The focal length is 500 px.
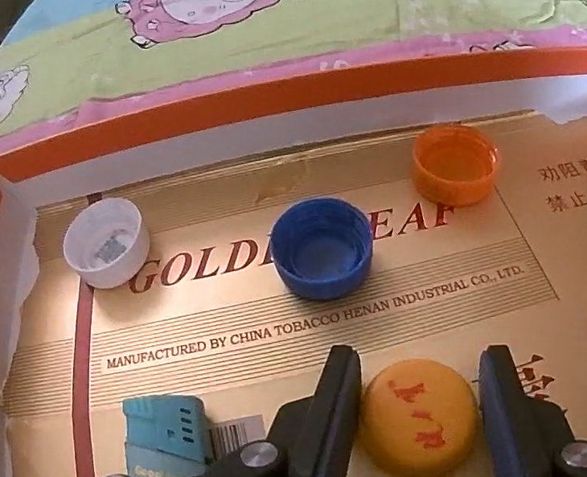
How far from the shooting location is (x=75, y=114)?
0.23m

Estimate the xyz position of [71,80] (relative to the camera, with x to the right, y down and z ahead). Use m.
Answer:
(-0.133, -0.087, 0.254)

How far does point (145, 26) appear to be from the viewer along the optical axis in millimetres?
280

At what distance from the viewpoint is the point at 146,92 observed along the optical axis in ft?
0.76

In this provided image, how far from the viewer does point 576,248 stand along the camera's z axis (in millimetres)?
141

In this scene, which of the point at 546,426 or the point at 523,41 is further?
the point at 523,41

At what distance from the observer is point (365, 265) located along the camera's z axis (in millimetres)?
139

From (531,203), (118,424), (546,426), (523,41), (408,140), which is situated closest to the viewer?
(546,426)

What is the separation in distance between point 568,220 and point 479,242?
3.4 centimetres

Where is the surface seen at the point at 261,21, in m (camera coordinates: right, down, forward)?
(-0.023, -0.121, 0.262)

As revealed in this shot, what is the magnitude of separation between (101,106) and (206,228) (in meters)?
0.11

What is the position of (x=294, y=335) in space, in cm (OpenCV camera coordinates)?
(0.0, 2.7, 13.9)

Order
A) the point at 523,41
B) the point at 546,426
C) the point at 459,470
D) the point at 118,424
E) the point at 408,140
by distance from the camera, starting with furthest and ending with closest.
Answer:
1. the point at 523,41
2. the point at 408,140
3. the point at 118,424
4. the point at 459,470
5. the point at 546,426

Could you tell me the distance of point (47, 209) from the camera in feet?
0.60

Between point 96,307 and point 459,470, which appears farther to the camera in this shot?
point 96,307

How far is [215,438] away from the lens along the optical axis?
4.84 inches

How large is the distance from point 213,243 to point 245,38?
14.0 cm

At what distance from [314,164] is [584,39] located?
0.18 metres

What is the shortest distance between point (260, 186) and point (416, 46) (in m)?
0.12

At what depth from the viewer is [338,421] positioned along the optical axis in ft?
0.29

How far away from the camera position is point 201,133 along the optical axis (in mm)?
173

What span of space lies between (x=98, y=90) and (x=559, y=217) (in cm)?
22.7

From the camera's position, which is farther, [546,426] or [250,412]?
[250,412]
